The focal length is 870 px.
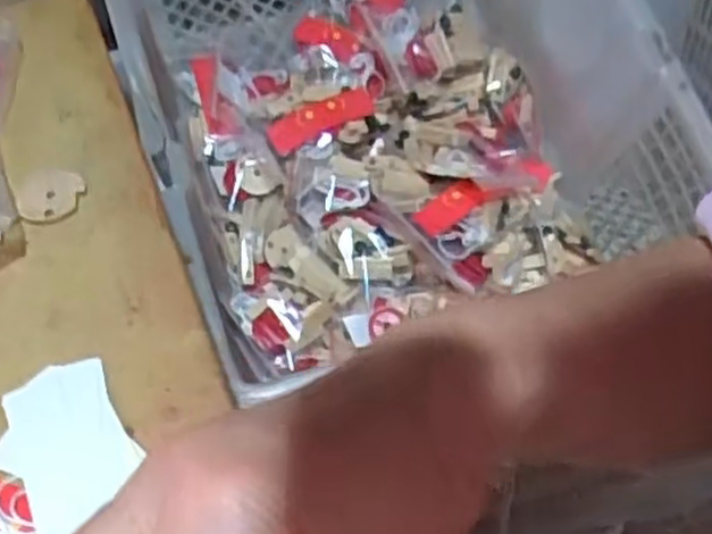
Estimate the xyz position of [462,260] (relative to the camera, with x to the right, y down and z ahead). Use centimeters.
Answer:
(7.8, -0.5, 63.6)

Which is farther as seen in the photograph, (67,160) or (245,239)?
(245,239)

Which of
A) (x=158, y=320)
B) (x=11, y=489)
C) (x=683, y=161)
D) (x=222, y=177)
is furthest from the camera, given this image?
(x=222, y=177)

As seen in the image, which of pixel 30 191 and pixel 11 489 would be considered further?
pixel 30 191

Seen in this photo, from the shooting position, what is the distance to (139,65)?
0.58 meters

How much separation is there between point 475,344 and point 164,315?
228 millimetres

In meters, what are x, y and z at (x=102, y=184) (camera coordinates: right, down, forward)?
(-0.142, -0.046, 0.485)

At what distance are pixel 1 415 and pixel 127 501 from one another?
0.771 feet

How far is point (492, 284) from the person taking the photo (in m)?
0.68

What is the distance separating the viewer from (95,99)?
1.717 ft

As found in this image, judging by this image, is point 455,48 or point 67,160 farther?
point 455,48

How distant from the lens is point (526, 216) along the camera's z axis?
2.221 feet

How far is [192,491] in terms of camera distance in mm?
181

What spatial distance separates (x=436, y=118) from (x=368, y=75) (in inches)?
2.60

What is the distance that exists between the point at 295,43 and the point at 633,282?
1.571 feet

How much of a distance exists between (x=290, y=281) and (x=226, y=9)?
0.27m

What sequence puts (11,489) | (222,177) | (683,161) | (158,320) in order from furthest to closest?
(222,177) → (683,161) → (158,320) → (11,489)

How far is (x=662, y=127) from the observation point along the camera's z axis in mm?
619

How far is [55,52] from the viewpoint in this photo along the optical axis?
0.57 m

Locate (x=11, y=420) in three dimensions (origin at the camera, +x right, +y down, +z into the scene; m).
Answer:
(-0.158, 0.071, 0.395)

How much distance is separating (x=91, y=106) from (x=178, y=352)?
0.19 meters

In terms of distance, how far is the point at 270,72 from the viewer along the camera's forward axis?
733 millimetres

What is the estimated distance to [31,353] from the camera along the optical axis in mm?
423
